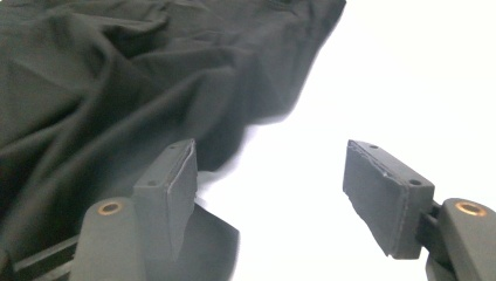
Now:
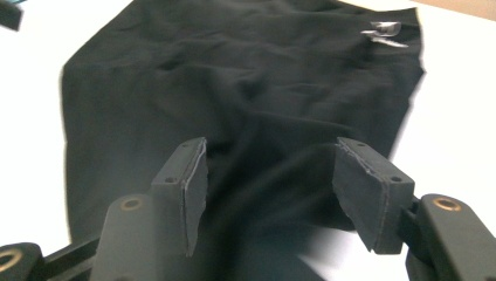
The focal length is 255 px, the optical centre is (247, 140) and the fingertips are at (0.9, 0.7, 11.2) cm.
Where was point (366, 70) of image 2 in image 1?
[283, 12]
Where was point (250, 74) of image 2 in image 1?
[139, 24]
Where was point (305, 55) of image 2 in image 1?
[217, 4]
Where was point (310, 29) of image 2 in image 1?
out of view
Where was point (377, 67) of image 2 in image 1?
[295, 7]
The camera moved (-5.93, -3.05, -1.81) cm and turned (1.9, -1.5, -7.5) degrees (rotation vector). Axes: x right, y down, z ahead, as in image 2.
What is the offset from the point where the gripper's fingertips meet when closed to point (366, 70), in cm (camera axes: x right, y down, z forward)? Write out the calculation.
In image 1: (283, 12)
Lens distortion: small
With the camera's turn undone = (283, 12) rotated by (-1.9, 1.5, 7.5) degrees = (305, 28)
Shift in x = 305 - 366 = -61 px
Pixels from centre = 305 - 247 = 58 px
Depth = (focal length * move right - pixels from centre * move ahead) / shift = (255 * (-5.93) - 58 * (-1.81)) / (-61) = (-1512.15 - (-104.98)) / (-61) = -1407.17 / (-61) = 23.1 cm
Right of the camera = (x - centre x) * depth / focal length = (366 - 247) * 23.1 / 255 = 10.8 cm
Down from the camera = (y - centre y) * depth / focal length = (70 - 140) * 23.1 / 255 = -6.3 cm
From the fingertips = (right, down, depth) - fingertips = (10.8, -6.3, 23.1) - (0.9, 0.7, 11.2) = (9.9, -7.0, 11.9) cm
Between the fingers? no
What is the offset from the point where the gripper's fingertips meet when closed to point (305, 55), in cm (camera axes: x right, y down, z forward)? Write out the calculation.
In image 1: (217, 4)
Lens distortion: small
With the camera's turn undone = (217, 4) rotated by (-1.9, 1.5, 7.5) degrees = (241, 13)
Shift in x = 241 - 305 = -64 px
Pixels from centre = 241 - 247 = -6 px
Depth = (focal length * move right - pixels from centre * move ahead) / shift = (255 * (-5.93) - (-6) * (-1.81)) / (-64) = (-1512.15 - 10.86) / (-64) = -1523.01 / (-64) = 23.8 cm
Right of the camera = (x - centre x) * depth / focal length = (305 - 247) * 23.8 / 255 = 5.4 cm
Down from the camera = (y - centre y) * depth / focal length = (55 - 140) * 23.8 / 255 = -7.9 cm
From the fingertips = (right, down, depth) - fingertips = (5.4, -7.9, 23.8) - (0.9, 0.7, 11.2) = (4.5, -8.6, 12.6) cm
Between the fingers? no
